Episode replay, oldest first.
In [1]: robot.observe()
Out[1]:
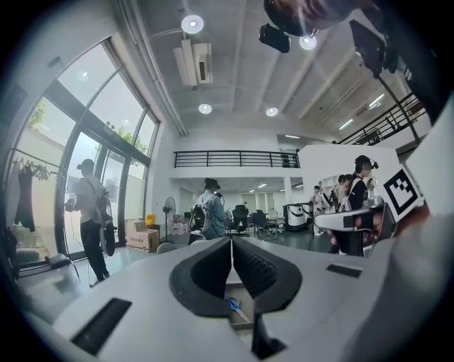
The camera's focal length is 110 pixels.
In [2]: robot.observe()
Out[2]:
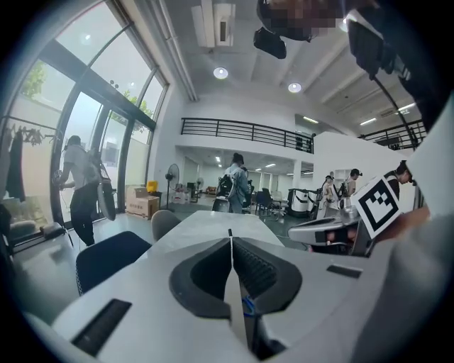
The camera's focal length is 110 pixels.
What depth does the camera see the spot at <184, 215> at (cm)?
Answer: roughly 277 cm
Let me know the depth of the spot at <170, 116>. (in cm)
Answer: roughly 316 cm
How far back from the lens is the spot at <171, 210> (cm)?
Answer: roughly 289 cm
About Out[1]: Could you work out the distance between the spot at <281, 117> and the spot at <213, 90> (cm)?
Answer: roughly 384 cm
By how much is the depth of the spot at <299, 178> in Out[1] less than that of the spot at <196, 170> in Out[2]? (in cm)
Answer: 216 cm
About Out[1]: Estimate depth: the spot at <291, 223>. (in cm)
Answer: roughly 340 cm
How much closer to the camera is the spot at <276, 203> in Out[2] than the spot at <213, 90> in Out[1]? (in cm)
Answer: 70 cm
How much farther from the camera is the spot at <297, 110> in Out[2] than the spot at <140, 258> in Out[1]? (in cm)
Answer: 237 cm
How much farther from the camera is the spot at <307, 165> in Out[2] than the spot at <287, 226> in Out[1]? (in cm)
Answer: 89 cm
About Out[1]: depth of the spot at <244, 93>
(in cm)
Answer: roughly 391 cm
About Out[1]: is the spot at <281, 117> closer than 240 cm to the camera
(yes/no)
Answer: no
